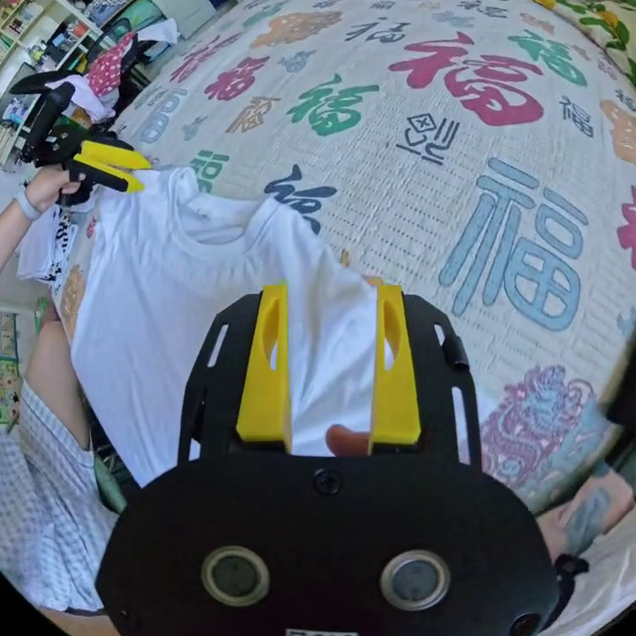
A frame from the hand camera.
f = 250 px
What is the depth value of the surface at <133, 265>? About 11 in
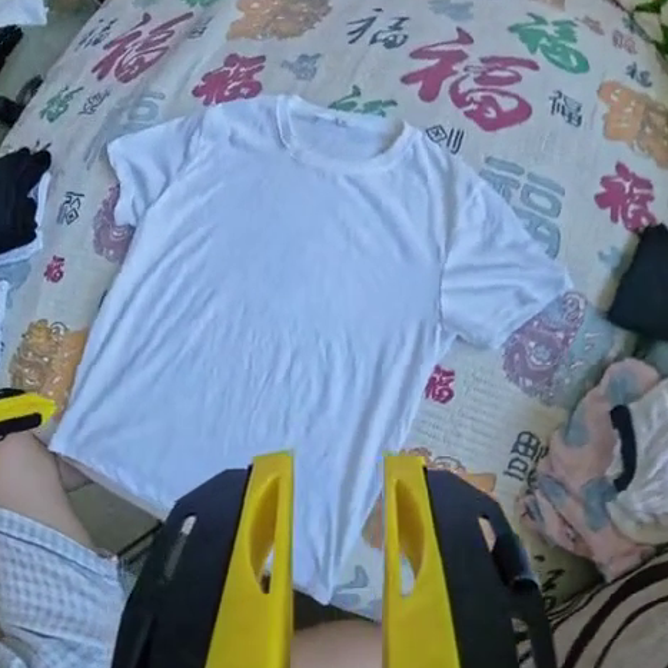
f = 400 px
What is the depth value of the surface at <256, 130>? About 22 in
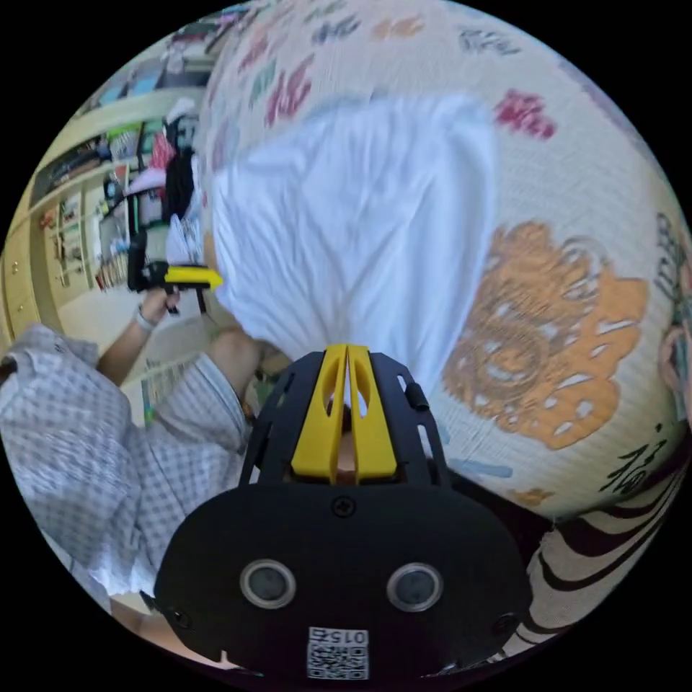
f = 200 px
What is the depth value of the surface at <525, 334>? About 4 in
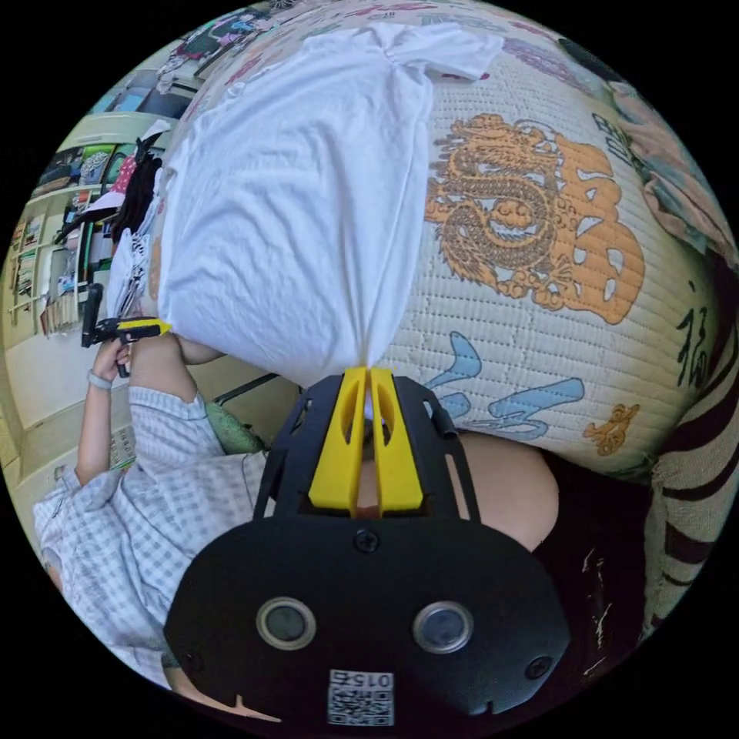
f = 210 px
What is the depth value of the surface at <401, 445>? About 3 in
